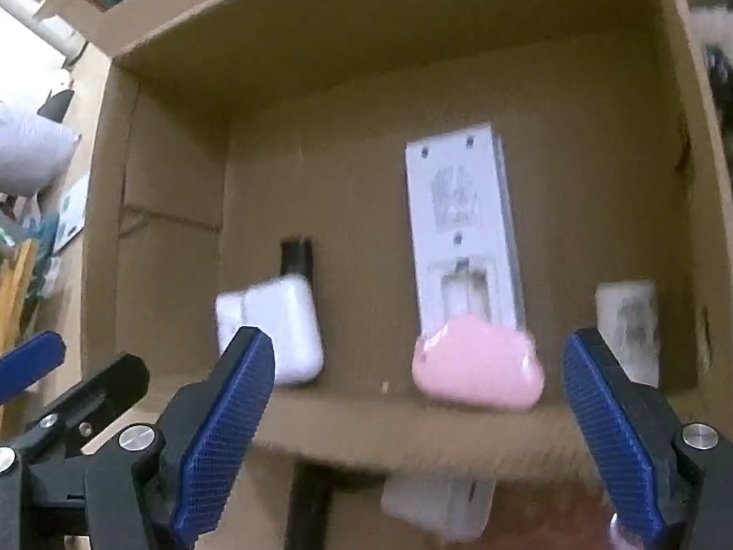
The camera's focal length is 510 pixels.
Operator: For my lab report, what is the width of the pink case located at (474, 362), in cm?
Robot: 3.5 centimeters
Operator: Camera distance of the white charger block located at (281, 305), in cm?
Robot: 25.2 centimeters
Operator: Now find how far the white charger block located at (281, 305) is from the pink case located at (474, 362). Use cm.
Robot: 10.8 centimeters
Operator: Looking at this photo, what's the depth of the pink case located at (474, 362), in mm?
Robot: 199 millimeters
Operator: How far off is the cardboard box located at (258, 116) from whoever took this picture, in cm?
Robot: 32.5 centimeters
